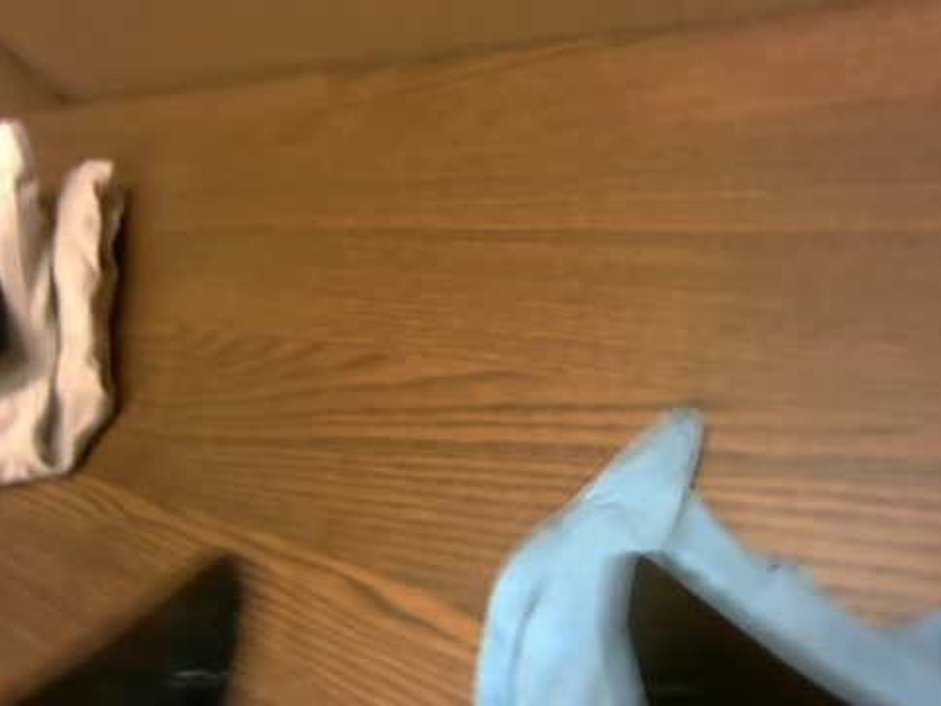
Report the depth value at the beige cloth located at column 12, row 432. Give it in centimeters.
44 centimetres
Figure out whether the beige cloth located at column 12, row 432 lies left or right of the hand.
left
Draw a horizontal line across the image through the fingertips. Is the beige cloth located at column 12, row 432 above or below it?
above
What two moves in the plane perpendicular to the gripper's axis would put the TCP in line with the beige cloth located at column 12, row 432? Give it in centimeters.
29 centimetres left, 16 centimetres down
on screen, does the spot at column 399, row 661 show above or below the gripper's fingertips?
below
